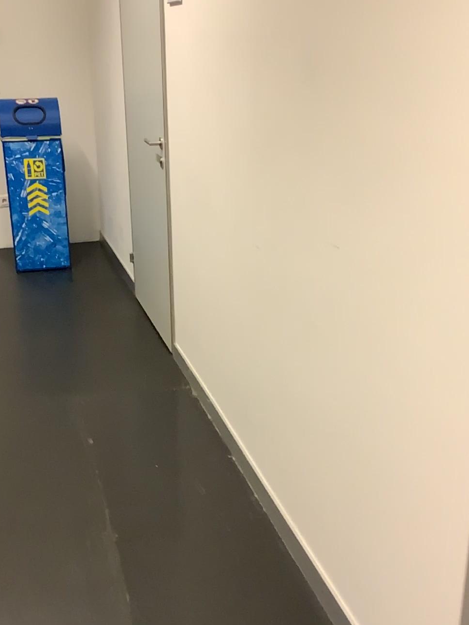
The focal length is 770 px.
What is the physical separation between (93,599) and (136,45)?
2.64 meters

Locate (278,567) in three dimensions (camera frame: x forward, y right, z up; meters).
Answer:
(2.24, 0.13, -0.74)

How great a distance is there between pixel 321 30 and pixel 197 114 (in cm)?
111

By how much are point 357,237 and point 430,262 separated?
0.93 ft

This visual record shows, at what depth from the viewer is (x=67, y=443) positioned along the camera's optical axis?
2905 mm

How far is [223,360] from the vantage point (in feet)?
9.31

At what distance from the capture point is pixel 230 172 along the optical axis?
2513 mm

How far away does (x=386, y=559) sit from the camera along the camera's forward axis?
172cm

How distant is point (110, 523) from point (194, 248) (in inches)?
44.7

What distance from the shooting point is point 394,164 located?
4.91ft

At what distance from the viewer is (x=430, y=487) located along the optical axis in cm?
150

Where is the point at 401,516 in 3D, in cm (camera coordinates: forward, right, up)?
(163, 35, -43)

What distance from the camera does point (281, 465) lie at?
2.35m

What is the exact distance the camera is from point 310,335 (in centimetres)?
201

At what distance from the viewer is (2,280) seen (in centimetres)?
483

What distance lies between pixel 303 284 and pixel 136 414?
4.47ft

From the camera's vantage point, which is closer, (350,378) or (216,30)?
(350,378)

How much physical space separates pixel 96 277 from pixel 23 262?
0.48m

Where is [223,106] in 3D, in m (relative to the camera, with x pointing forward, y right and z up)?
(2.50, -0.04, 0.67)
